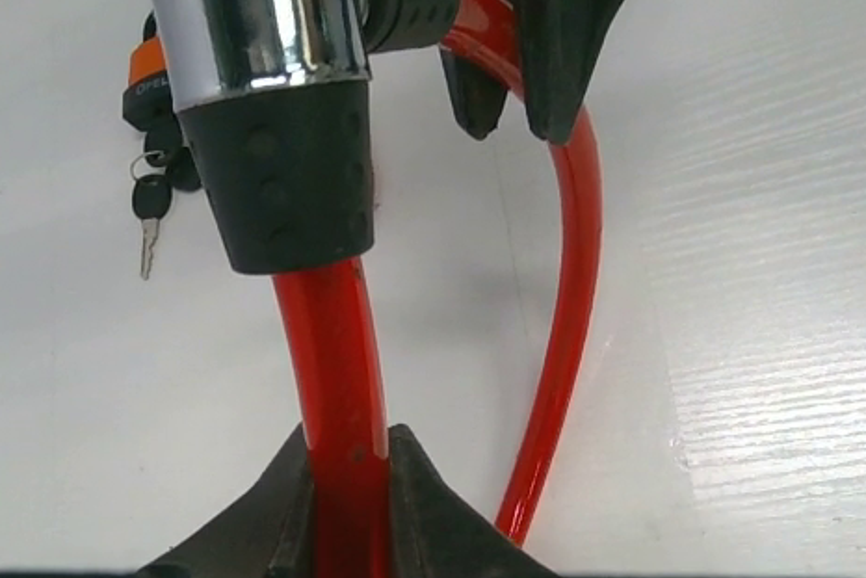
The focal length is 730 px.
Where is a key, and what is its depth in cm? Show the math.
Location: (153, 190)
Edges: (152, 175), (152, 266)
Size in the image = 266 - 175 = 91 px
Physical size ~ 4.6 cm
Depth = focal length * physical size / size in the image = 730 * 4.6 / 91 = 36.9 cm
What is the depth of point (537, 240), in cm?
28.6
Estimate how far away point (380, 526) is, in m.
0.113
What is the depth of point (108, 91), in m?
0.401
